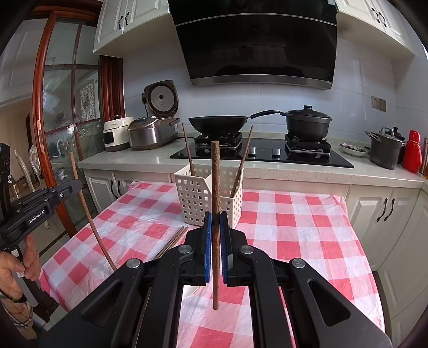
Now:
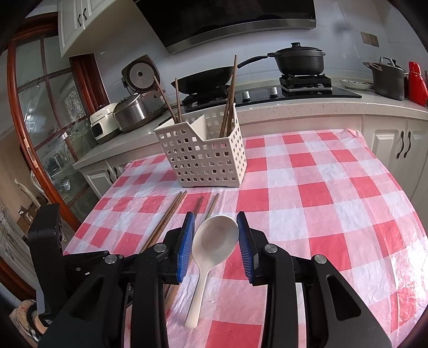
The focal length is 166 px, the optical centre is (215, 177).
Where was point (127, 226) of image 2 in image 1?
[132, 244]
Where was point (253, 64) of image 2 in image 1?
[265, 116]
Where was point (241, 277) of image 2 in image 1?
[224, 300]
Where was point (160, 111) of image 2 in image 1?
[171, 139]
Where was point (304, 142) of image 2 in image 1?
[291, 204]
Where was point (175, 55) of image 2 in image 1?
[197, 88]
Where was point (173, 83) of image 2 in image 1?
[190, 119]
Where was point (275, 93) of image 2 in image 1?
[278, 153]
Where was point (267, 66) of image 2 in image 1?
[277, 120]
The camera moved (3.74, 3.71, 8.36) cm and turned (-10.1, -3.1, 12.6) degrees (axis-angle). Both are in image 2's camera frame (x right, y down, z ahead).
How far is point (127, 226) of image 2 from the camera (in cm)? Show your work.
Match in image 1: (132, 244)
Lens distortion: too large to triangulate
Estimated depth ≈ 31.5 cm
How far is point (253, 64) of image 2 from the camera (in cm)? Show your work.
Match in image 1: (265, 116)
Lens distortion: too large to triangulate
Estimated depth ≈ 82.3 cm
